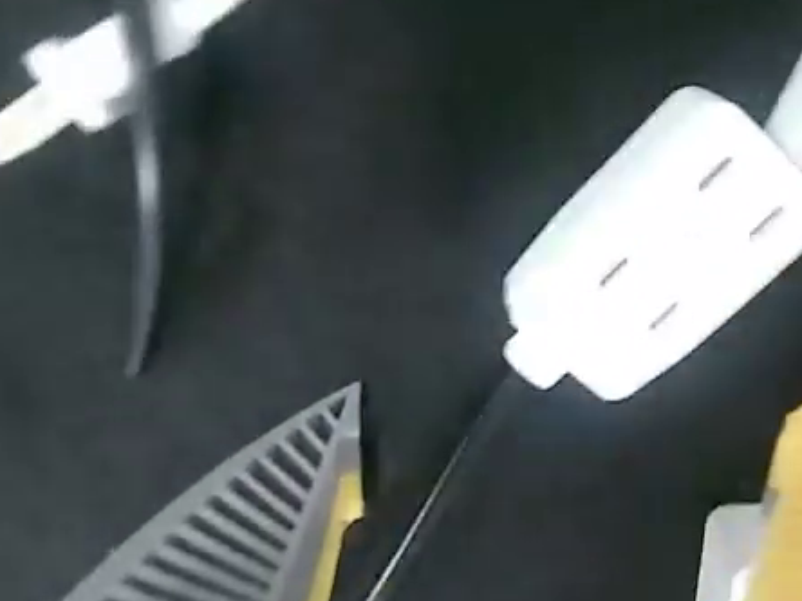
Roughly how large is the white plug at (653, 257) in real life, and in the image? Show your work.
Physical size: about 5.6 cm
Endpoints: (529, 382), (770, 141)
Apparent size = sqrt((770 - 529)^2 + (382 - 141)^2) = 341 px
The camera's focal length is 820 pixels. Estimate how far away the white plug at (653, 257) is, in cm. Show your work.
Depth = focal length * physical size / apparent size = 820 * 5.6 / 341 = 13.5 cm
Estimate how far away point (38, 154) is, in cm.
14.7
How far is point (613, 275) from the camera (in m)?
0.136
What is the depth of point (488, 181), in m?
0.147
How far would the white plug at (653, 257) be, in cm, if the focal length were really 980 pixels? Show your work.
Depth = focal length * physical size / apparent size = 980 * 5.6 / 341 = 16.1 cm
